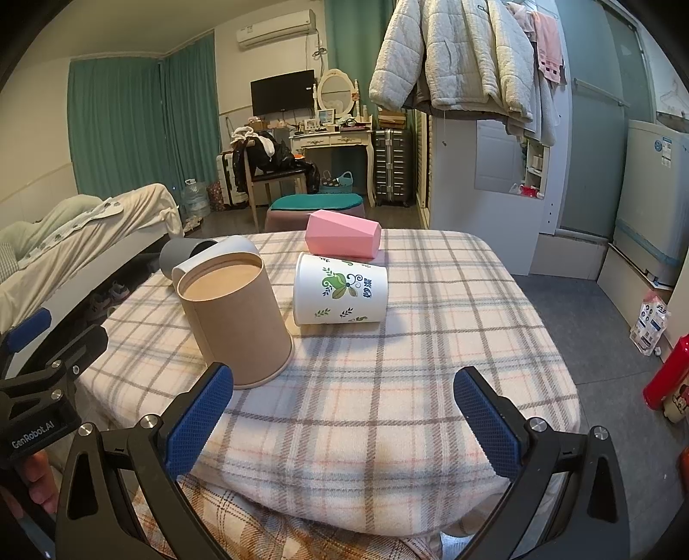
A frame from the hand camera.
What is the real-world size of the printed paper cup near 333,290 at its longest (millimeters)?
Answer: At its longest, the printed paper cup near 333,290 measures roughly 81 mm.
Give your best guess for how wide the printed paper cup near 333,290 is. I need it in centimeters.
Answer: The real width of the printed paper cup near 333,290 is roughly 5.7 cm.
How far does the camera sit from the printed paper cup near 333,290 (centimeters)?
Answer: Looking through the camera, the printed paper cup near 333,290 is about 22.6 cm away.
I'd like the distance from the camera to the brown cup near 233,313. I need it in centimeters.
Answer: The brown cup near 233,313 appears at a camera distance of 17.0 cm.
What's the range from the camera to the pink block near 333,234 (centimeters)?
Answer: Seen from the camera, the pink block near 333,234 lies at a depth of 35.6 cm.
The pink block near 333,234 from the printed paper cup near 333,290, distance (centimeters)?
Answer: Between the pink block near 333,234 and the printed paper cup near 333,290, the distance is 15.1 cm.
